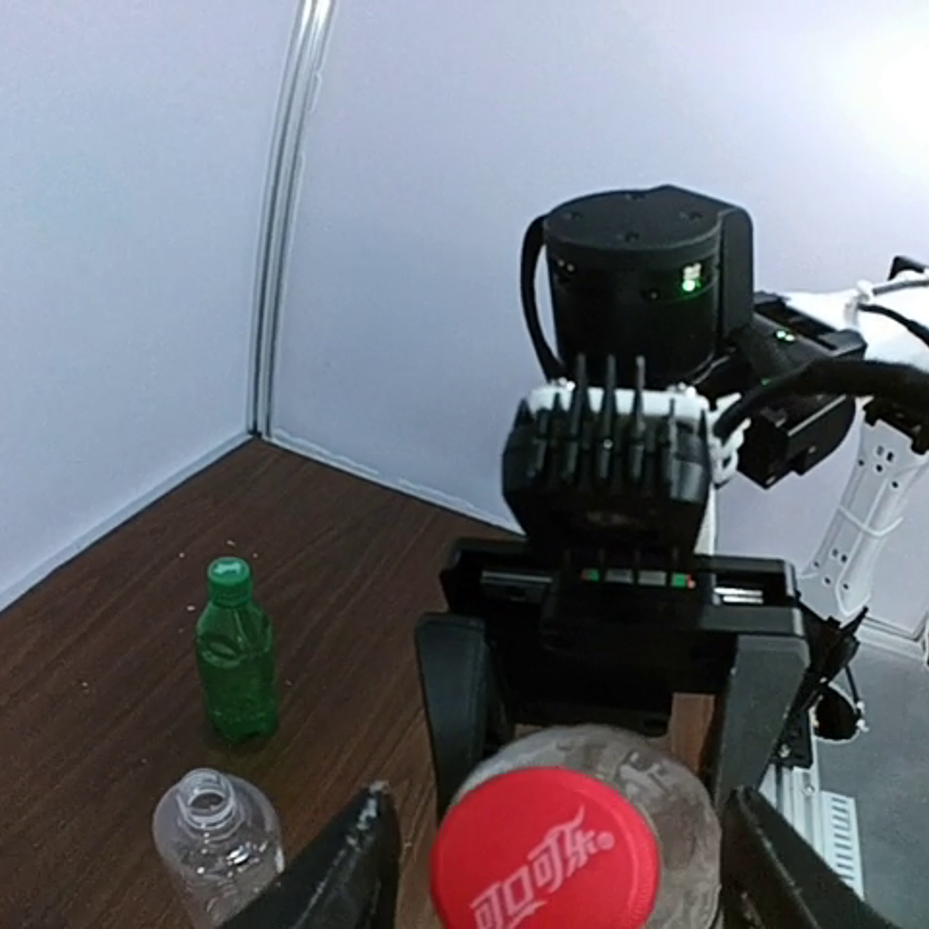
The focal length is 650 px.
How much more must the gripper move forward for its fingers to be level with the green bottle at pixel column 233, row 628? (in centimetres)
26.2 centimetres.
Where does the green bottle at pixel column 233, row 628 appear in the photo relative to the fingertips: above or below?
Above.
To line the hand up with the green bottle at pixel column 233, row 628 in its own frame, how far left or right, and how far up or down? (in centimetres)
Left by 22.4 centimetres, down by 17.0 centimetres.
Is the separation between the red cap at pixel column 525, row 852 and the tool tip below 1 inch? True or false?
True.
